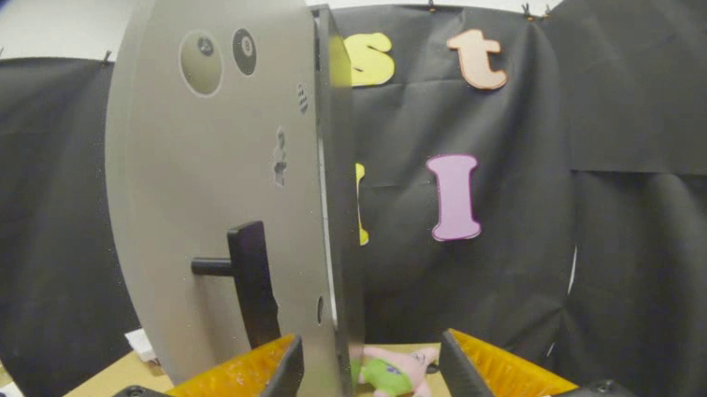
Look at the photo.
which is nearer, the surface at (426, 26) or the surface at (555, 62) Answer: The surface at (555, 62).
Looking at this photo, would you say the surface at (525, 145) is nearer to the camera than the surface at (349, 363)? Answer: No.
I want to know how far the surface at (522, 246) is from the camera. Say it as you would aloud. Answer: Eighty-five centimetres.
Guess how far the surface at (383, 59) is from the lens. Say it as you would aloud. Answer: Ninety-two centimetres.
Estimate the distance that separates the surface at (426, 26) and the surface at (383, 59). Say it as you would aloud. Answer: Twenty-four centimetres.
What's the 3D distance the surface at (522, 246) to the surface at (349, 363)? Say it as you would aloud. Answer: Seventy centimetres.
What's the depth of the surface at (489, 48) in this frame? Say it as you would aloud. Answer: Eighty-four centimetres.
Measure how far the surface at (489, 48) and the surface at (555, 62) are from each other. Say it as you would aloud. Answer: Twenty-five centimetres.
